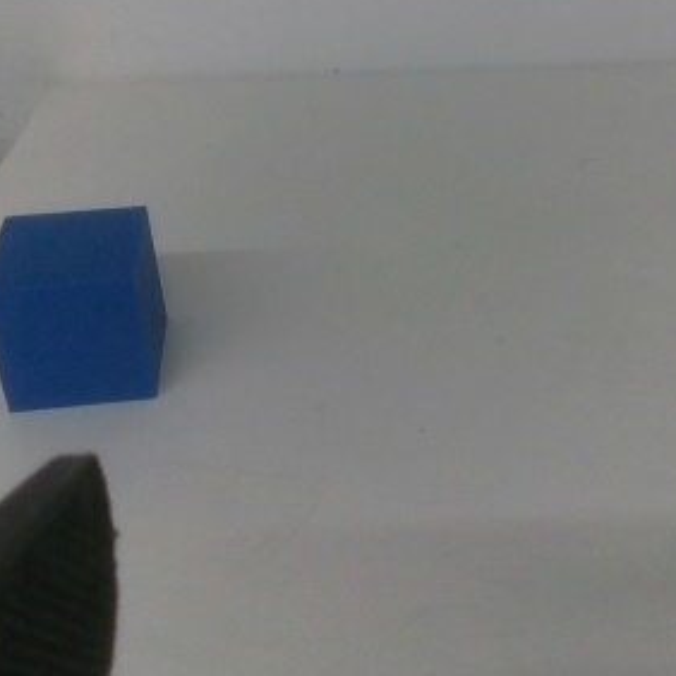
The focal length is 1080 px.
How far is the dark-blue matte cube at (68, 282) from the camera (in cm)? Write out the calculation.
Real span ≈ 7.0 cm
Edge pixels: (61, 214), (81, 404)
Span in the image = √((81 − 61)² + (404 − 214)²) = 191 px
Distance from the camera = focal length × real span ÷ span in the image = 1080 × 7.0 ÷ 191 = 39.6 cm
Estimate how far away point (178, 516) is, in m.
0.337
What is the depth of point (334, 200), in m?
0.510
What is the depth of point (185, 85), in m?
0.635
